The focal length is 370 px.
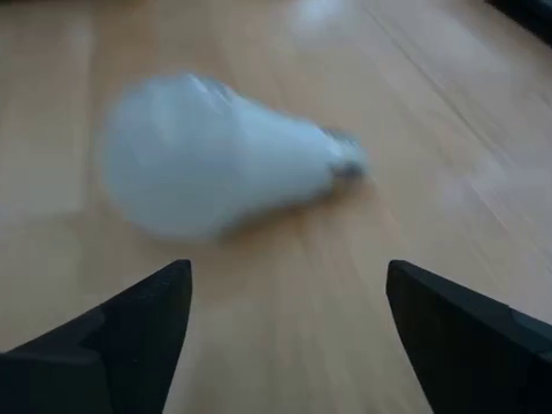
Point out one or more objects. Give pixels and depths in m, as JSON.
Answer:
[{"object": "lightbulb", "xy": [216, 150], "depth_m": 0.129}]

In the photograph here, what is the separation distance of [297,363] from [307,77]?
15.9 cm

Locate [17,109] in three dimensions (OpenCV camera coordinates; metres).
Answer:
(-0.138, -0.052, 0.190)

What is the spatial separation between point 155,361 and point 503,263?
13.2cm

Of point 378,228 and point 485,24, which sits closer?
point 378,228

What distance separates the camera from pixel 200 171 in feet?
0.424

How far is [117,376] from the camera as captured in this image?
62 millimetres

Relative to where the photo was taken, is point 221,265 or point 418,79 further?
point 418,79

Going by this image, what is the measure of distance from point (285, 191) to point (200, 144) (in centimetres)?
3.7

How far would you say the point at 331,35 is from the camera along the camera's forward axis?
0.817 ft

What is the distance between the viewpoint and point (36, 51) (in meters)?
0.225

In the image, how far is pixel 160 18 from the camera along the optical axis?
0.255m

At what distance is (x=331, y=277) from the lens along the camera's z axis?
139 mm

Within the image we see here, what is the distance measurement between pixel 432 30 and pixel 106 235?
0.801ft

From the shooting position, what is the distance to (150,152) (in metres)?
0.129

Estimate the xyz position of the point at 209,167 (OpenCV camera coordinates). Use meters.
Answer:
(-0.023, -0.014, 0.129)

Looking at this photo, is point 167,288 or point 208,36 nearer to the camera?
point 167,288

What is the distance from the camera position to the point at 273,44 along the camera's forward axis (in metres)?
0.239
